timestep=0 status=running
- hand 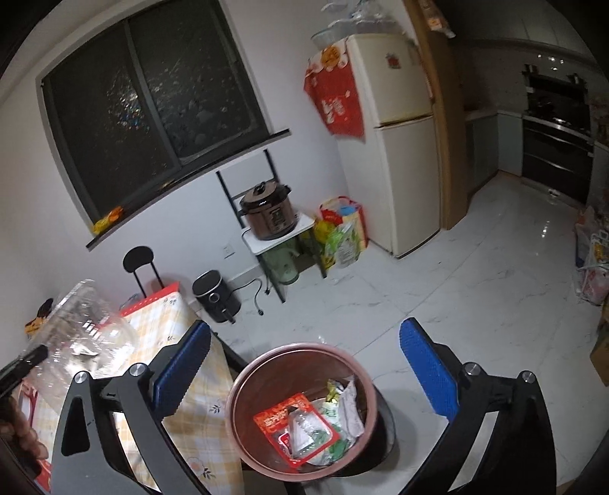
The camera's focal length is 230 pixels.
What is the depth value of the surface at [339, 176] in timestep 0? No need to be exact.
170 centimetres
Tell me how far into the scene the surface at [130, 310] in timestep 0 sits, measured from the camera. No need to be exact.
63 centimetres
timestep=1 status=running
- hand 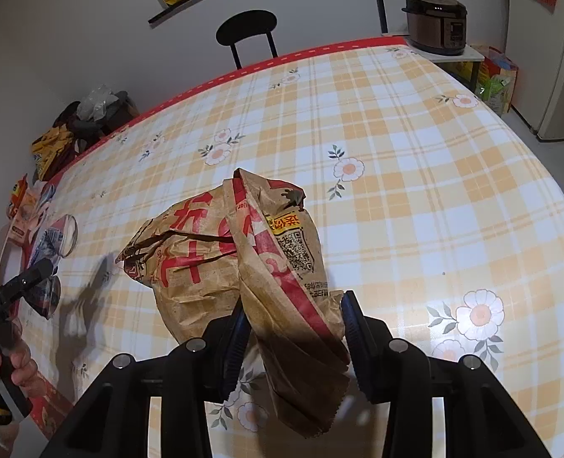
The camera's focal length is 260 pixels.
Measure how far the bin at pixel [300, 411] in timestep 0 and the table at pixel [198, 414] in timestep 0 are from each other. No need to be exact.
21 centimetres
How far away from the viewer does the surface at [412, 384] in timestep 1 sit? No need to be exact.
6 centimetres
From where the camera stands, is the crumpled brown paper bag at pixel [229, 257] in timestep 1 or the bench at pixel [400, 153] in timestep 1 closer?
The crumpled brown paper bag
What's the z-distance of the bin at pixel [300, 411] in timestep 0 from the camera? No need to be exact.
41 centimetres
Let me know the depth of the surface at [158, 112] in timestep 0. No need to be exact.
108 centimetres
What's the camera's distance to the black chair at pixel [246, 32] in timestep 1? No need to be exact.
75 centimetres
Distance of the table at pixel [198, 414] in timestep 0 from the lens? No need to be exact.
32 centimetres
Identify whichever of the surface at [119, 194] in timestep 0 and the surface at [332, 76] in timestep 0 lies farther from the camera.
The surface at [119, 194] in timestep 0
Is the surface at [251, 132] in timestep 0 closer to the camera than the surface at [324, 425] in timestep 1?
No
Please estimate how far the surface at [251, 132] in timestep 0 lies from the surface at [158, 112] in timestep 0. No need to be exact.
67 centimetres
